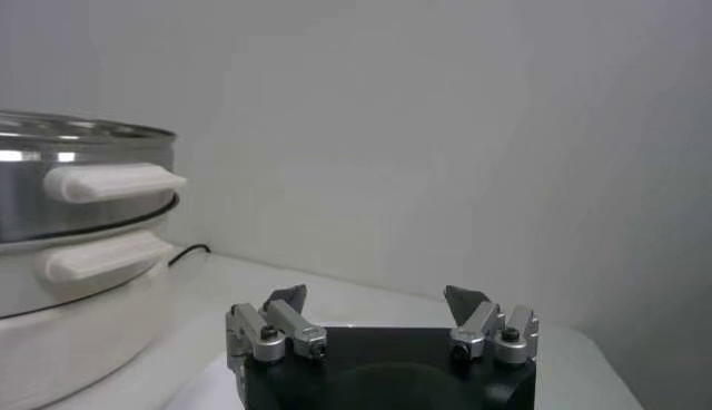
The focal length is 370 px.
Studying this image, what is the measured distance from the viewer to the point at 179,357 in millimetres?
374

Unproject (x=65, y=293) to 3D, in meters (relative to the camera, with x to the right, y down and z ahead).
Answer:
(-0.230, 0.068, 0.281)

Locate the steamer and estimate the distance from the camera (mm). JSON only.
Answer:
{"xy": [77, 199], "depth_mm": 250}

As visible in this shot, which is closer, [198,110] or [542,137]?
[542,137]

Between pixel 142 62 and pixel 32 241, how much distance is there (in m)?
0.488

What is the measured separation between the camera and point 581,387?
412mm

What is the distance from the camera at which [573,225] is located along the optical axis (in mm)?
523

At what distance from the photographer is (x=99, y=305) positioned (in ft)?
1.010

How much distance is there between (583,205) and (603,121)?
0.381 ft

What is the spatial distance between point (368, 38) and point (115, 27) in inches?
17.80

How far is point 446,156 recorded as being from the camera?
1.784 ft

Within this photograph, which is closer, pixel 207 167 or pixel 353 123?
pixel 353 123

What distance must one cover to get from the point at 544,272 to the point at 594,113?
0.235 metres

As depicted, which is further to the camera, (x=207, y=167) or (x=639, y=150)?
(x=207, y=167)

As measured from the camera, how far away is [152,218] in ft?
1.099

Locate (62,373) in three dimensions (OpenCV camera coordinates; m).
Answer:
(-0.240, 0.135, 0.292)

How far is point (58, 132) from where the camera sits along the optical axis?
437 millimetres

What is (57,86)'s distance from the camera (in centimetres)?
67.4
